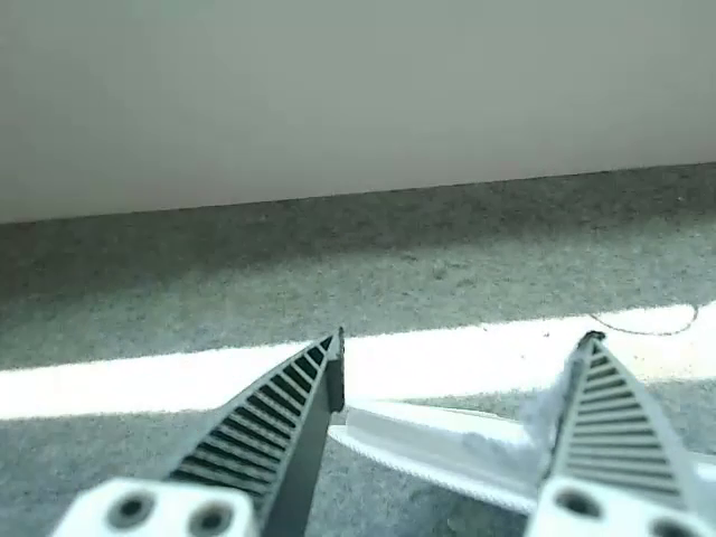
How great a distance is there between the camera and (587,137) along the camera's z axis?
0.506 metres

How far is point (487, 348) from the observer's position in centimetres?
35.0

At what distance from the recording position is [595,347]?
115 mm

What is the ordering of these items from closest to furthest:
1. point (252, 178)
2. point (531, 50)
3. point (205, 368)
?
point (205, 368), point (531, 50), point (252, 178)

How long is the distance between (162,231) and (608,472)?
465mm

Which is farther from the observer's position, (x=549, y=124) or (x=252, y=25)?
(x=549, y=124)

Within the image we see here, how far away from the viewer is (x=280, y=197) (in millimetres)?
509

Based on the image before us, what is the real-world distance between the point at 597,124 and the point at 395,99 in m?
0.206

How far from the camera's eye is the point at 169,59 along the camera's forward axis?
0.418m

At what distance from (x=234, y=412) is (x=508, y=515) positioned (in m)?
0.218

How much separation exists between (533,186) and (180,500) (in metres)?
0.500

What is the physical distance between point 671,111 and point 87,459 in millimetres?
574

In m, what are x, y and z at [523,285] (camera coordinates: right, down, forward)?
(0.130, 0.014, 0.398)

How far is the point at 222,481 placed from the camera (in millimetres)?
83

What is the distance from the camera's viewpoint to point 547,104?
480 millimetres

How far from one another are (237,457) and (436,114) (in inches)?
17.08

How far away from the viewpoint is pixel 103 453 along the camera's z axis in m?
0.299

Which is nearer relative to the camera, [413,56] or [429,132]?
[413,56]

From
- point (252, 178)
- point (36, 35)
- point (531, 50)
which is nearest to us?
point (36, 35)

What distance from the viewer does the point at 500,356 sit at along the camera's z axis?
13.55 inches

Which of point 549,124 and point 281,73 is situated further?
point 549,124

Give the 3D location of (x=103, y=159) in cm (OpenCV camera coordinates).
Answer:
(-23.2, -9.9, 46.4)

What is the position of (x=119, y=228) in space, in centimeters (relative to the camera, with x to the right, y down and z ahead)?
(-22.9, -3.7, 48.8)
